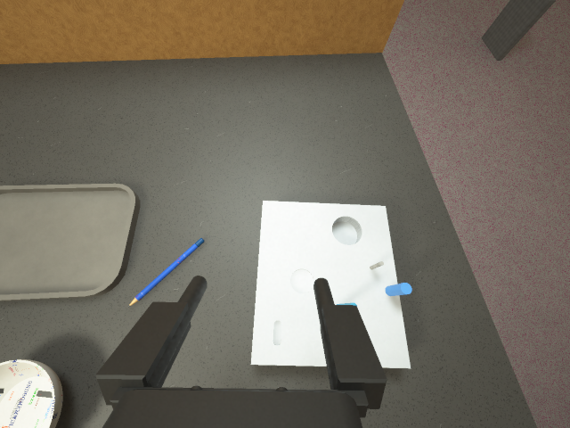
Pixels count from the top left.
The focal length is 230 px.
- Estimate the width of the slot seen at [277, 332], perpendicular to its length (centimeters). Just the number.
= 1.0
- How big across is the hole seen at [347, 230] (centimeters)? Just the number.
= 4.6
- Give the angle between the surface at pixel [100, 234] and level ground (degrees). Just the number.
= 0
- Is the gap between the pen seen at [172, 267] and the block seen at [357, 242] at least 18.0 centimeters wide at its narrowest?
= Nope
